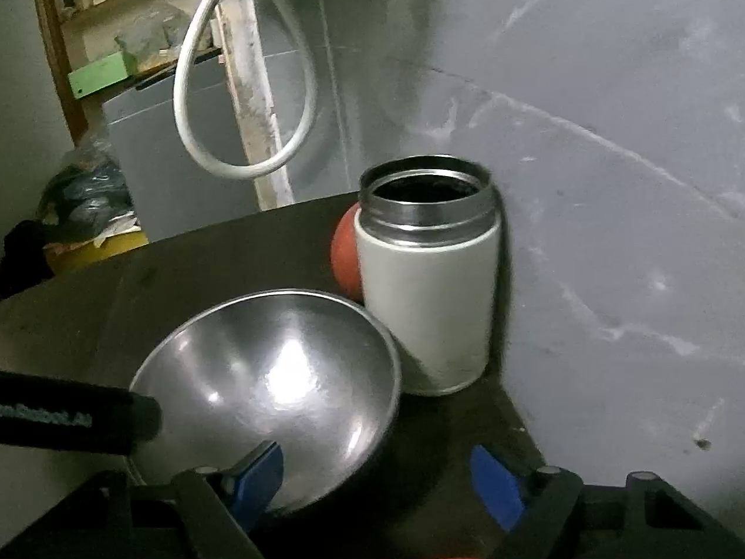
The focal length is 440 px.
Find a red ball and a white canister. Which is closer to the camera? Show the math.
Red ball: at (346, 272), depth ≈ 25.9 cm
White canister: at (428, 224), depth ≈ 16.2 cm
Depths: 16.2 < 25.9
Closer to the camera: white canister
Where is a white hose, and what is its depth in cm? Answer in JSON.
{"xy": [219, 168], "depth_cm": 48.7}
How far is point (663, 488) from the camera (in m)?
0.076
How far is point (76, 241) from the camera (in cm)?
132.7
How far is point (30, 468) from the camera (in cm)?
20.5
